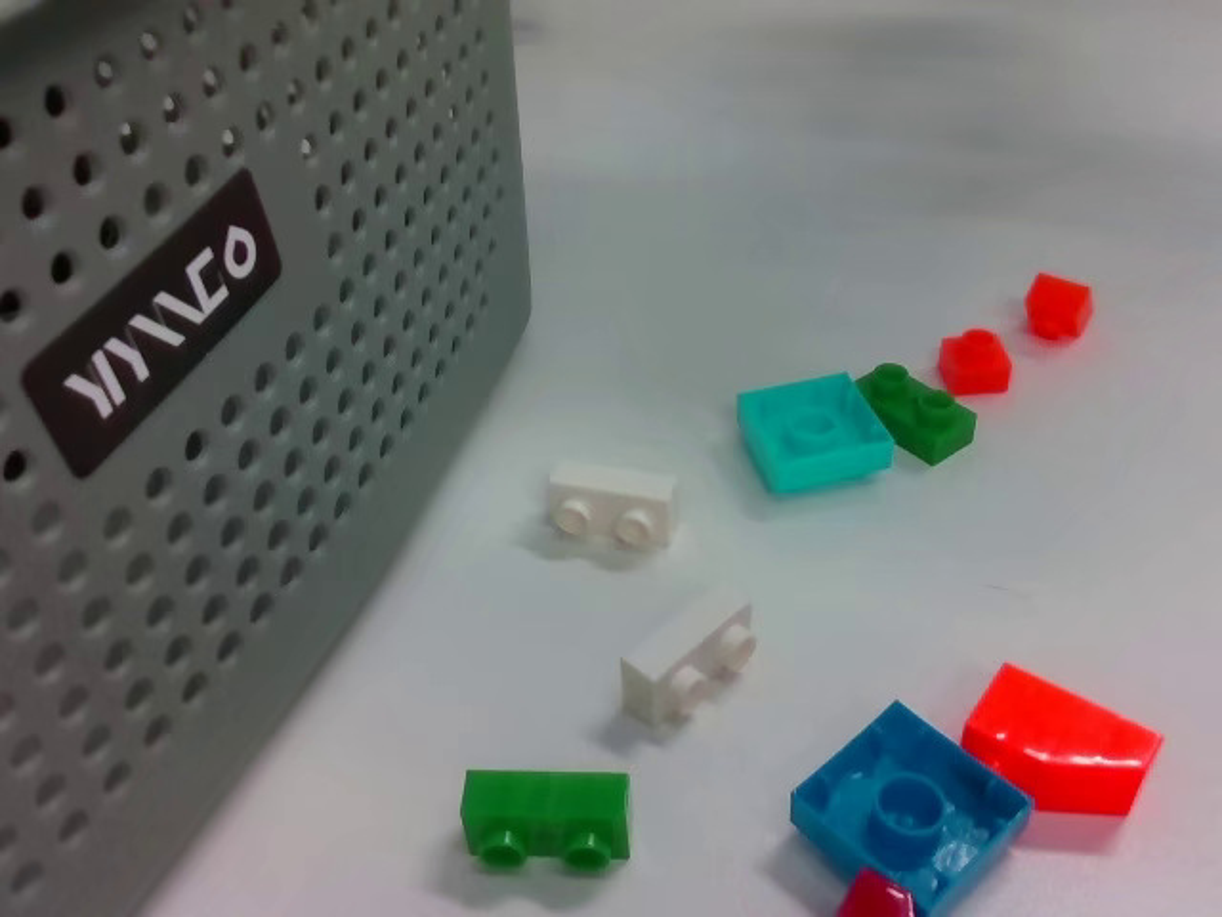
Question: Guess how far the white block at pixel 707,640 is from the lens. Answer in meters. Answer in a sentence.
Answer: The estimated depth of the white block at pixel 707,640 from the camera is 0.247 m.

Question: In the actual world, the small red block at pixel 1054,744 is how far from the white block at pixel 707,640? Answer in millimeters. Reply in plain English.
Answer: Straight-line distance, the small red block at pixel 1054,744 to the white block at pixel 707,640: 70 mm.

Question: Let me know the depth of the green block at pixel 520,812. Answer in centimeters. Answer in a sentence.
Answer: From the viewpoint of this photo, the green block at pixel 520,812 is 21.7 cm away.

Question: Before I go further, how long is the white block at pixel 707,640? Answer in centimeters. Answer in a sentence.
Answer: Tip to tip, the white block at pixel 707,640 measures about 3.5 cm.

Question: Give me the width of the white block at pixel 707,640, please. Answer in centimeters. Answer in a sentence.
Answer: The physical width of the white block at pixel 707,640 comes out to 1.5 cm.

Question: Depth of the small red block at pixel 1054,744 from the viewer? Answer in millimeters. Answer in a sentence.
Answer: Seen from the camera, the small red block at pixel 1054,744 lies at a depth of 222 mm.

